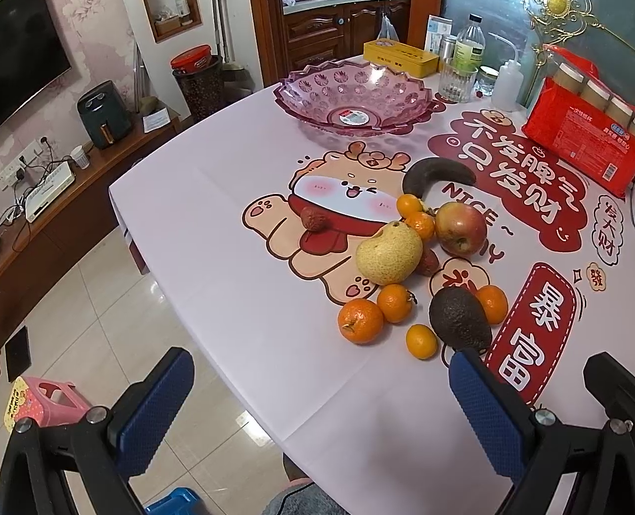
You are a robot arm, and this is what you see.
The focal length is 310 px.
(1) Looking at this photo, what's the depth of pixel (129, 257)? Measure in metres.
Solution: 1.292 metres.
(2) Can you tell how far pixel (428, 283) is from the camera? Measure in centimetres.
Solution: 34.2 centimetres.
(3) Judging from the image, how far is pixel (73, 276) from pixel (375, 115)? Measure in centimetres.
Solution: 161.9 centimetres.
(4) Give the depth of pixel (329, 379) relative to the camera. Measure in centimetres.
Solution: 28.9 centimetres.
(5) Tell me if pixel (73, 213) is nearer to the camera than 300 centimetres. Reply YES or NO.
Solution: YES.
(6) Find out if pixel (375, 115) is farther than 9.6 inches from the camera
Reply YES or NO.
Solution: YES.
